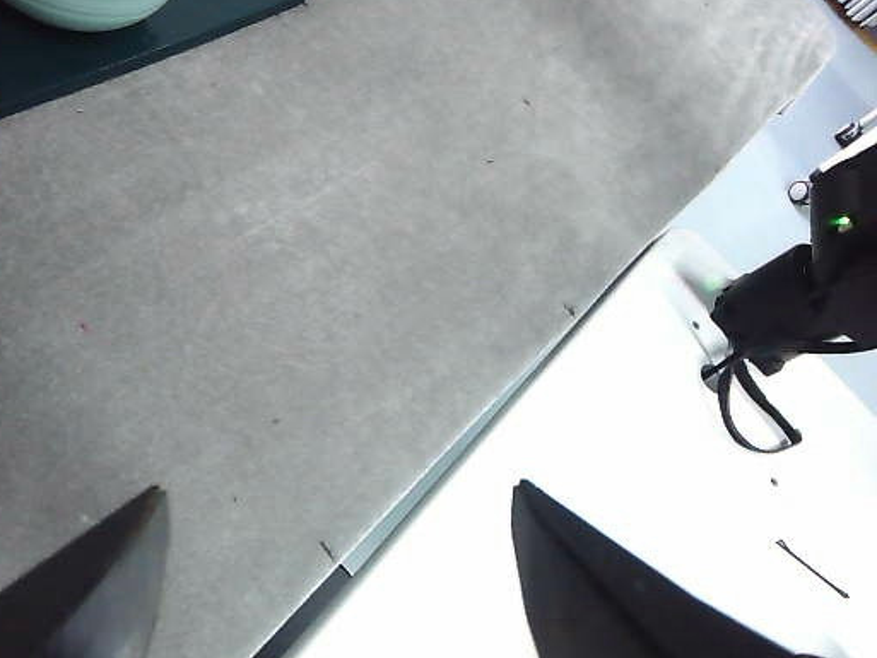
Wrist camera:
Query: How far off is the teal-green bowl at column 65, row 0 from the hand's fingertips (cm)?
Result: 30.5
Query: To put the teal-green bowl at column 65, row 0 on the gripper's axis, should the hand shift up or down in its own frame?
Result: up
